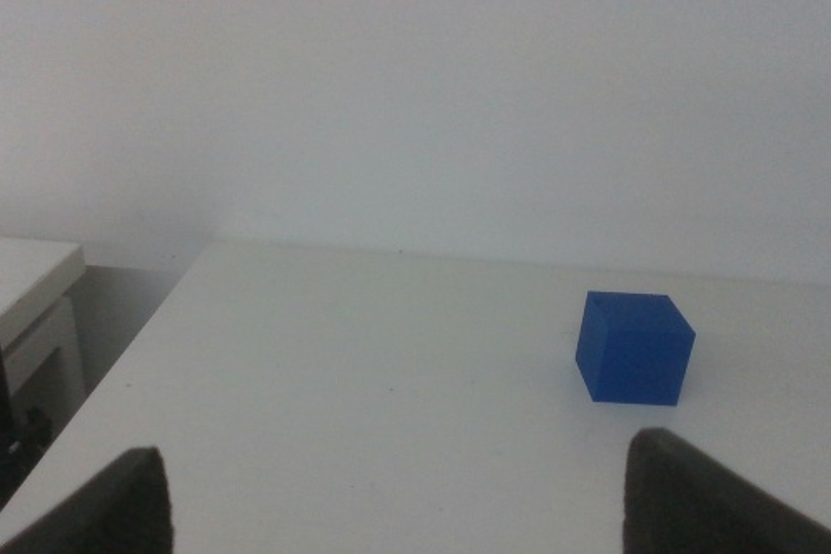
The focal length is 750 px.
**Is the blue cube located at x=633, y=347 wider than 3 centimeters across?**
yes

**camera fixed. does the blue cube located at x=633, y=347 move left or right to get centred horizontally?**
left

